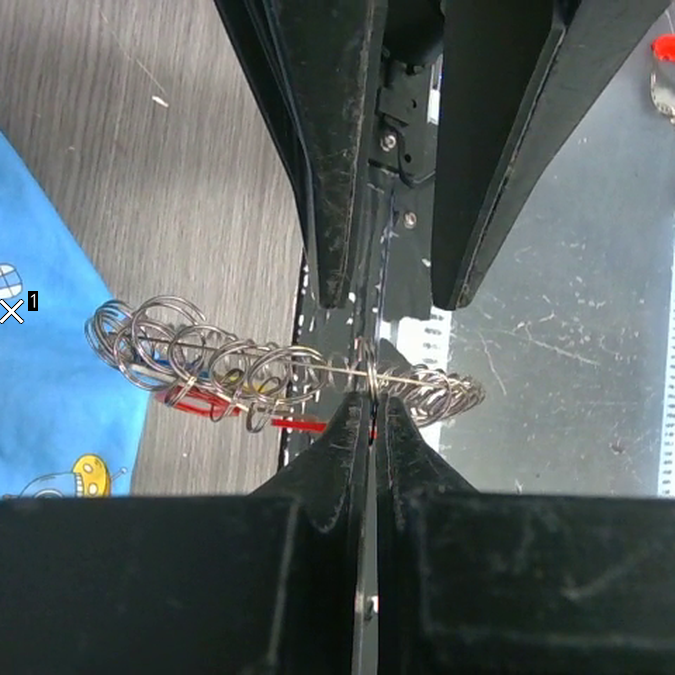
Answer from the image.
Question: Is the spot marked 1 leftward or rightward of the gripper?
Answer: left

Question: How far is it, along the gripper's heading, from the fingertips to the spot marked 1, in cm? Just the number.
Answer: 8.5

